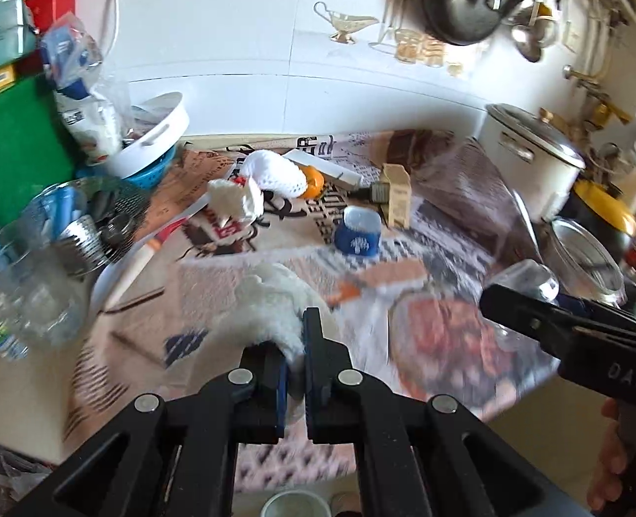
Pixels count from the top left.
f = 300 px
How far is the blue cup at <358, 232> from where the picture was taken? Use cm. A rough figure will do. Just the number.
40
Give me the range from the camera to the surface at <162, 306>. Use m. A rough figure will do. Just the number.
0.31
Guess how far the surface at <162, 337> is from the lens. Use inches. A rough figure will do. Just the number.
11
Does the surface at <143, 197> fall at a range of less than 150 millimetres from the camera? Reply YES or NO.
NO
